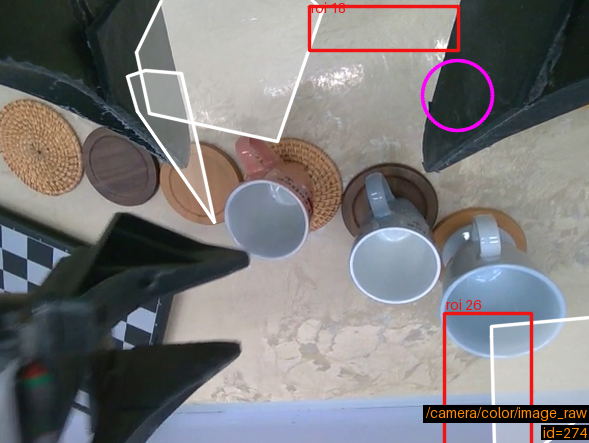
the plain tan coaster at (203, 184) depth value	16 inches
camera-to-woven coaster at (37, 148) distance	17 inches
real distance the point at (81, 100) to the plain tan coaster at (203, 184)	13 inches
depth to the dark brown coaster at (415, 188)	15 inches
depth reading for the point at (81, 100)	3 inches
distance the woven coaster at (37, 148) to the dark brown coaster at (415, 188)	16 inches
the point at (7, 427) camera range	5 inches
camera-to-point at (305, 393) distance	21 inches
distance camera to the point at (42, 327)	5 inches
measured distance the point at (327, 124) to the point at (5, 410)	12 inches
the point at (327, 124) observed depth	15 inches
